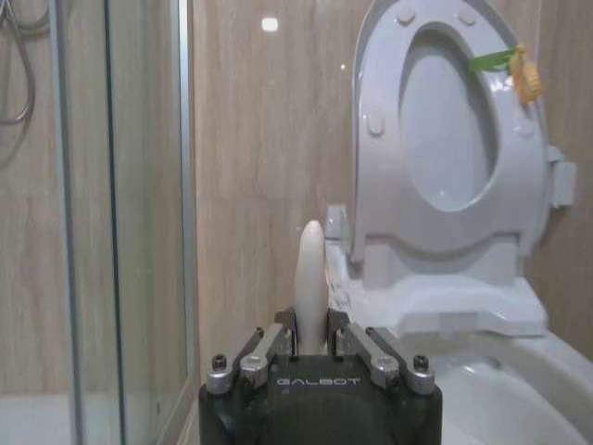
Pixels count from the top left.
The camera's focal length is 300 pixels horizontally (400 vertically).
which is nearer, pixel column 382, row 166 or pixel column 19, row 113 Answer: Pixel column 382, row 166
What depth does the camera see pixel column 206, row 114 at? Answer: About 91.5 centimeters
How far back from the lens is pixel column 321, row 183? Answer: About 94.3 centimeters
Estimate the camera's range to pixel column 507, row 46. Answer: About 62.5 centimeters
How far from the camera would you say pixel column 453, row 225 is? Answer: About 60.0 centimeters
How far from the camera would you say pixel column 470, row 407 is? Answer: About 59.1 centimeters
